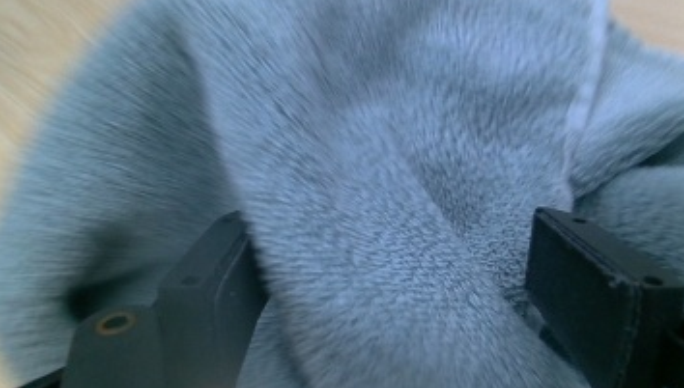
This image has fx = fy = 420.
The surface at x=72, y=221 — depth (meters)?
0.105 m
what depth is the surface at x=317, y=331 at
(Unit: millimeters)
91 mm
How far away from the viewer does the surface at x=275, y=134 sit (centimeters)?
10.4 cm
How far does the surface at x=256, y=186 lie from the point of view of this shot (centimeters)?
9.7 cm
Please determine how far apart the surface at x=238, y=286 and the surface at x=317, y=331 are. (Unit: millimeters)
21 mm
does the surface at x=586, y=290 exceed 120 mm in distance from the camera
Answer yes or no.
no
